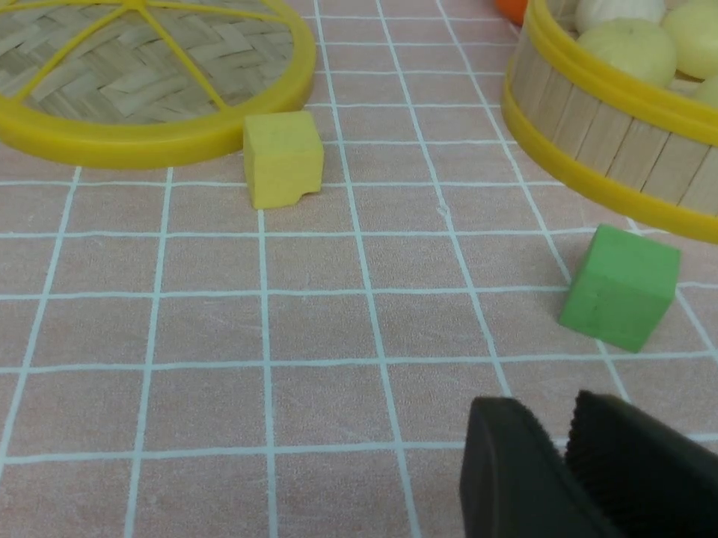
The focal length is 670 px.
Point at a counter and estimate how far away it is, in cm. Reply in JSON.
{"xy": [176, 299], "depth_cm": 31.1}
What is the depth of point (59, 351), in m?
0.28
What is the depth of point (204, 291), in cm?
31.6
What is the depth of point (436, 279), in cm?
33.4
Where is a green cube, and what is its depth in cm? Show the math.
Location: (621, 288)
Edge pixels: (603, 341), (643, 237)
Span in pixels = sqrt((643 - 603)^2 + (341 - 237)^2) = 111 px
Physical span: about 5.1 cm
Distance from the camera = focal length * physical span / span in pixels = 670 * 5.1 / 111 = 30.8 cm
